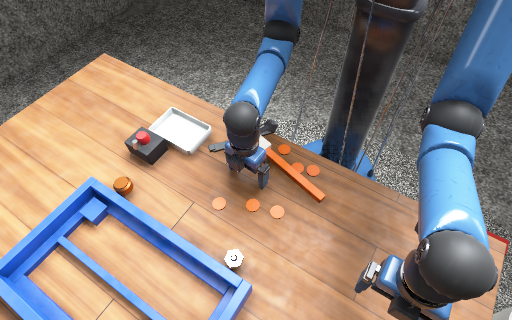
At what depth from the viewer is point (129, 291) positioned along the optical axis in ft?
2.182

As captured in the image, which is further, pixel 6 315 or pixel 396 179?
pixel 396 179

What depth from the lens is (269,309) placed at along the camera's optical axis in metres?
0.662

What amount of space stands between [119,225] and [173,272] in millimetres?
194

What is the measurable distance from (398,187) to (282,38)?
1.275 metres

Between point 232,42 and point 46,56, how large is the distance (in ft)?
4.857

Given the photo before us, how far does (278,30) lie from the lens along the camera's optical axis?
781 mm

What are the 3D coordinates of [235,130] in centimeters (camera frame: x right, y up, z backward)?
(-4.2, 6.0, -63.2)

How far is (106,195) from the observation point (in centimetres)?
76.7

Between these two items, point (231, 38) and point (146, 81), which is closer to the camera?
point (146, 81)

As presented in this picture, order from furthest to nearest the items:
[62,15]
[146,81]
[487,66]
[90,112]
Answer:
[62,15] → [146,81] → [90,112] → [487,66]

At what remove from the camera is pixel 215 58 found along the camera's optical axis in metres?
2.410

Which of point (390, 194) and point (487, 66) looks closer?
point (487, 66)

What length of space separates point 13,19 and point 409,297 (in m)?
2.833

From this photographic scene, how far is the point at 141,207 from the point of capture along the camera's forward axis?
807 millimetres

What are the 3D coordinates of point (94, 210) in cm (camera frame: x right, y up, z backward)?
(-40.4, -12.6, -77.2)

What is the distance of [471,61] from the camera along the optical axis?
1.640ft

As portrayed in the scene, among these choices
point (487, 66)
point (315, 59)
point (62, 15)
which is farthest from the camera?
point (62, 15)

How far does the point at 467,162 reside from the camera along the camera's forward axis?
0.478m

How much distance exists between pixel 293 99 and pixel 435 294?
6.063ft

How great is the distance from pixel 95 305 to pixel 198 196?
0.331m

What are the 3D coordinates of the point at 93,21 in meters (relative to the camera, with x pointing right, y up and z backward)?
(-1.396, 1.190, -2.653)

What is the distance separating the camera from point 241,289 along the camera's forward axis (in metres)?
0.634
